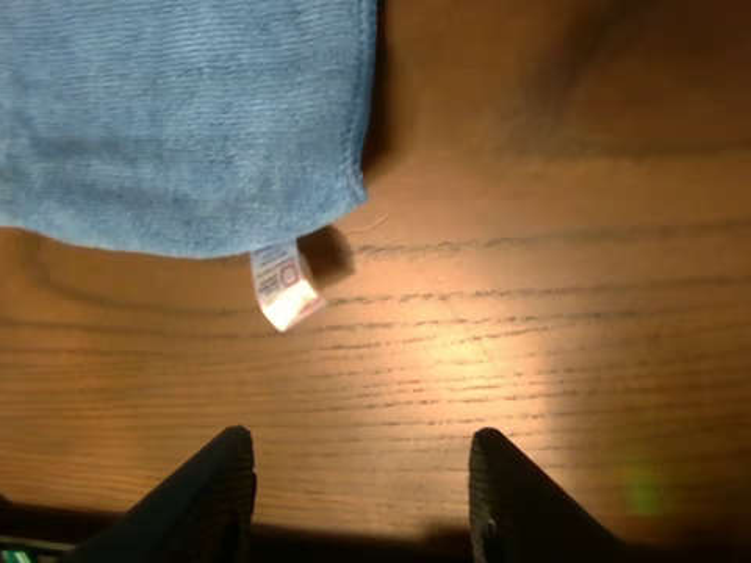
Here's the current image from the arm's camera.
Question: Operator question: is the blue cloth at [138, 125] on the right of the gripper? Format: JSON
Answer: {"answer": false}

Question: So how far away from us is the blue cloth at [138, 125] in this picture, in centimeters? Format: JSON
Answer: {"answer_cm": 19.4}

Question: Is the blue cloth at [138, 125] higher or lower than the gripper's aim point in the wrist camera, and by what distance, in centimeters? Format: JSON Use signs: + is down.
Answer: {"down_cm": -4.4}

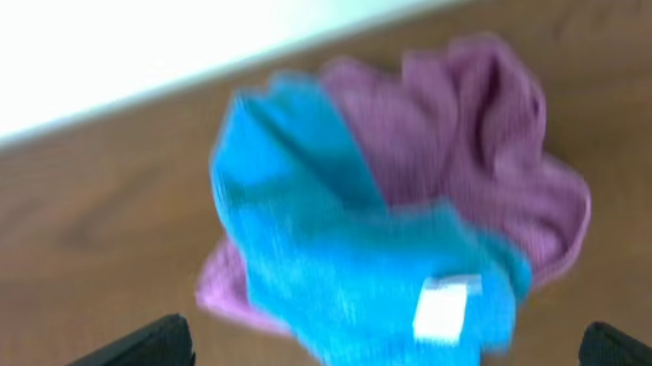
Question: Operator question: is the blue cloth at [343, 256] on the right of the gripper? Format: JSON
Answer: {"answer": false}

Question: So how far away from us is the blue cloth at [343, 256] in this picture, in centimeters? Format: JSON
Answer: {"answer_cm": 17.7}

